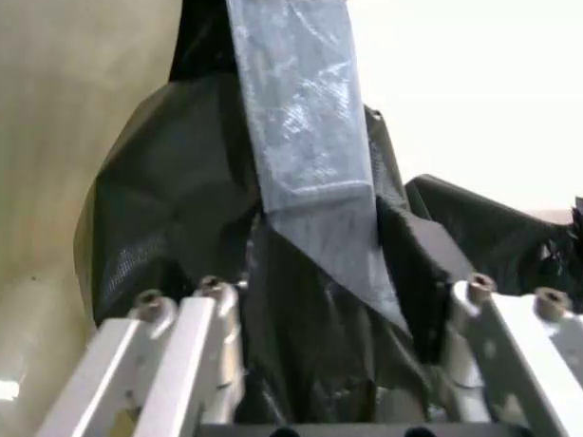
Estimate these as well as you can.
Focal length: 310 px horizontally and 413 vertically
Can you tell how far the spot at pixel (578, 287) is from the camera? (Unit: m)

0.328

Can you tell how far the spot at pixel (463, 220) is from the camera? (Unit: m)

0.407

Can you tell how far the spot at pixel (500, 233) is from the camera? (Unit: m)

0.380

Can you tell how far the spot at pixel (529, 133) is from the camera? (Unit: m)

0.421

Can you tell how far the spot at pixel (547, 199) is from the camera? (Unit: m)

0.387

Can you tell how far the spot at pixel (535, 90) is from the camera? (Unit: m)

0.429

